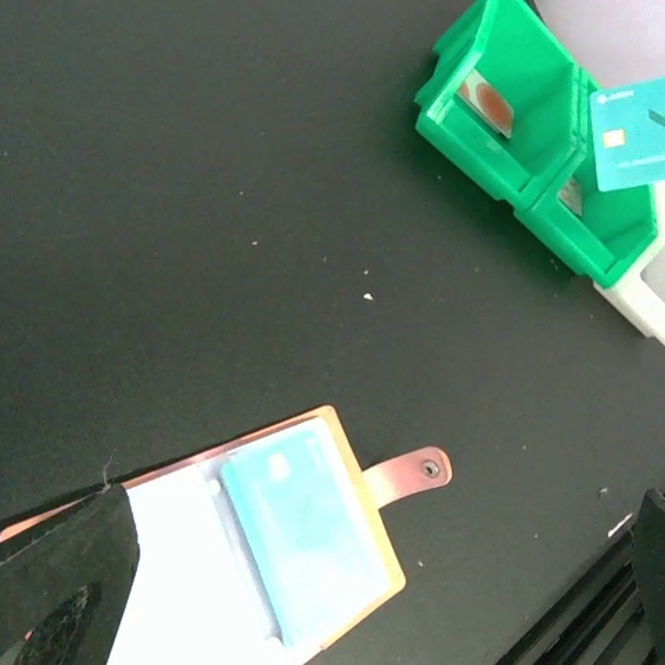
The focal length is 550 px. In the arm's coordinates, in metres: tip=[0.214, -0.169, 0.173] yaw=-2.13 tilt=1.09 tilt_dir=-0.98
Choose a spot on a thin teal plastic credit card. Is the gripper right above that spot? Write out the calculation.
Thin teal plastic credit card: pixel (655, 125)
Spot straight below the gripper: (127, 579)
Gap right in the image ≈ 0.177 m
Gap up in the image ≈ 0.226 m
Image right, in the arm's axes = (cos(yaw), sin(yaw)) = (cos(-2.13), sin(-2.13)) = (-0.531, -0.848)
Image up, in the arm's axes = (-sin(yaw), cos(yaw)) = (0.848, -0.531)
Move = gap right * image right + gap up * image up = 0.177 * (-0.531, -0.848) + 0.226 * (0.848, -0.531) = (0.098, -0.270) m
Target = tip + move = (0.214, -0.169) + (0.098, -0.270) = (0.312, -0.439) m
Length of the move = sqrt(0.098^2 + (-0.270)^2) = 0.287 m
Lined up (within 0.02 m)? 0.287 >= 0.02, so no
